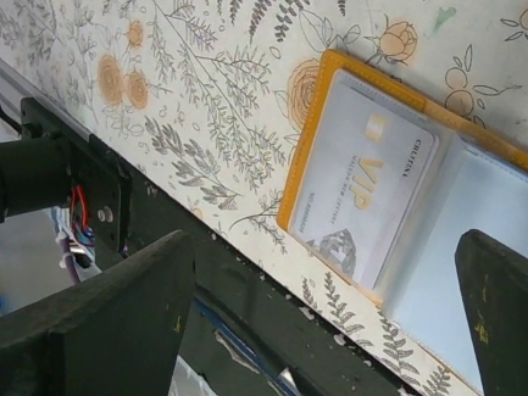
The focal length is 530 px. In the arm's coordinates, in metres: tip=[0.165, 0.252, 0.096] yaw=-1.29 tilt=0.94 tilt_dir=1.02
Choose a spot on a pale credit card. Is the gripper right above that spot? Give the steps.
Pale credit card: pixel (371, 148)
Spot straight below the gripper: (463, 187)
Error right in the picture: about -0.046 m
Error up in the picture: about 0.010 m
Picture right, in the arm's axes = (cos(yaw), sin(yaw)) = (cos(-1.29), sin(-1.29)) = (0.277, -0.961)
Picture up, in the arm's axes = (-sin(yaw), cos(yaw)) = (0.961, 0.277)
Move = error right * picture right + error up * picture up = -0.046 * (0.277, -0.961) + 0.010 * (0.961, 0.277) = (-0.003, 0.047) m
Target = tip + move = (0.165, 0.252) + (-0.003, 0.047) = (0.162, 0.299) m
Length of the move = sqrt((-0.003)^2 + 0.047^2) = 0.047 m
Lined up (within 0.02 m)? 0.047 >= 0.02, so no
